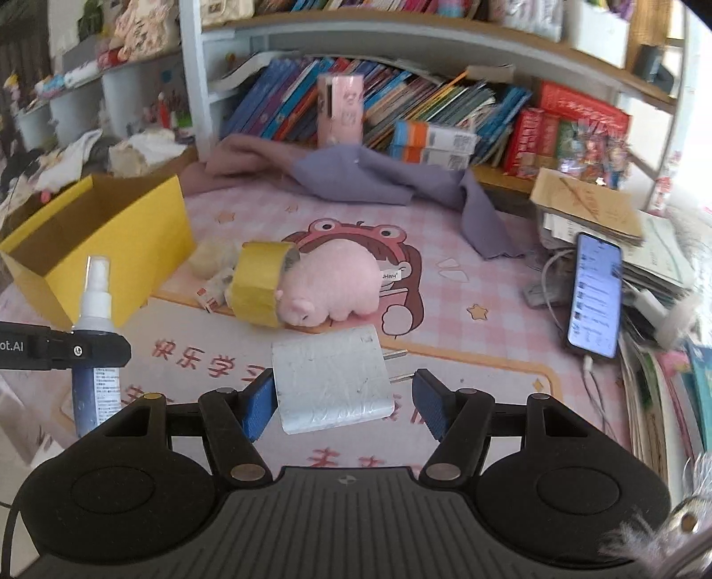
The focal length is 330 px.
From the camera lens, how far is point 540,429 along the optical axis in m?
0.066

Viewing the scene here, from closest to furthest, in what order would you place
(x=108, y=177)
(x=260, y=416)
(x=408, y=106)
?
(x=260, y=416) < (x=108, y=177) < (x=408, y=106)

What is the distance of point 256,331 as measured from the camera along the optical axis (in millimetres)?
337

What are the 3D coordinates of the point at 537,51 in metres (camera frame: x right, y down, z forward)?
(0.359, -0.455, 0.411)

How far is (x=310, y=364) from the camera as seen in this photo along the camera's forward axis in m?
0.132

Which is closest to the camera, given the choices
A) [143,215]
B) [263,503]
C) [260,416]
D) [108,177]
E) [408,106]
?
[263,503]

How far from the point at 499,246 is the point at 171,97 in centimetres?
101.5

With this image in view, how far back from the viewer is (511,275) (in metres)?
0.411

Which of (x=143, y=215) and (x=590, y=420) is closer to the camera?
(x=590, y=420)

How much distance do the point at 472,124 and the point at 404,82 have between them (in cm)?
15.2

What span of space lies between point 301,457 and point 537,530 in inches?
9.26

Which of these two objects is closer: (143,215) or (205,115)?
(143,215)

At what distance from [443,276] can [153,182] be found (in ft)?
1.334

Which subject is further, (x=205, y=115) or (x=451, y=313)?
(x=205, y=115)

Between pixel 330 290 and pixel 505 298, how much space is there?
0.225 m

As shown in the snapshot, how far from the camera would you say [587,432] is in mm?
61

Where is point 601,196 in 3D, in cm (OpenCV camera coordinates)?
(39.9, -15.6, 38.5)

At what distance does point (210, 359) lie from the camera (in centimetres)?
31.0

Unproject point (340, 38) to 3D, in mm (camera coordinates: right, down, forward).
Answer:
(-12, -615, 617)

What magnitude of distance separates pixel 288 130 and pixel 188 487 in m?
0.718

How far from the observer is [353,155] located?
51.3cm

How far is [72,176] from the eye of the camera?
23.15 inches

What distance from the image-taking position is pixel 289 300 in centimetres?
30.2
